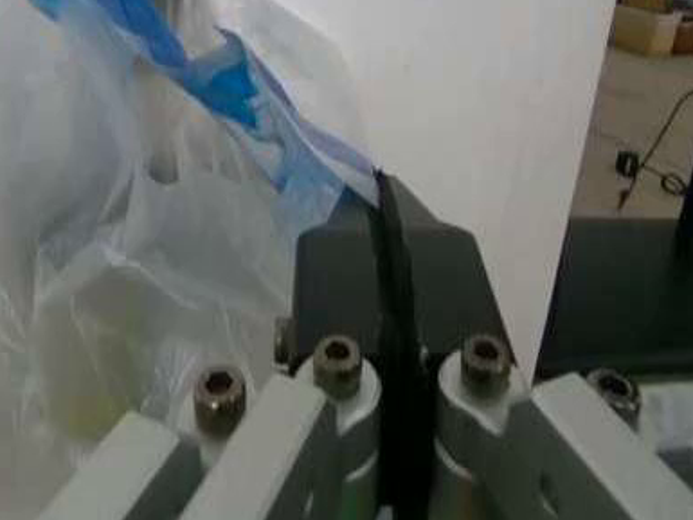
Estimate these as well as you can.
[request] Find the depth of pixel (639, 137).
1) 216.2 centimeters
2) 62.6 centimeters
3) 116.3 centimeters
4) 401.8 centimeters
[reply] 1) 216.2 centimeters
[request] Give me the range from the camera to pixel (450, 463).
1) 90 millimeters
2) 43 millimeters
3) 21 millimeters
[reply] 1) 90 millimeters
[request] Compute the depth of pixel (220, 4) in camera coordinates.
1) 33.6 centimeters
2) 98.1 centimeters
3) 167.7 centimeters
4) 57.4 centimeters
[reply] 1) 33.6 centimeters
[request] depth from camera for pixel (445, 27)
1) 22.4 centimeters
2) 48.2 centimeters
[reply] 2) 48.2 centimeters
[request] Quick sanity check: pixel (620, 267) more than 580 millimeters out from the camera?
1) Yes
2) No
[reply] 1) Yes
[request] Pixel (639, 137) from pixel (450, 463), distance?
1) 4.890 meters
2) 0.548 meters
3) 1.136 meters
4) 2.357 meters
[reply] 4) 2.357 meters
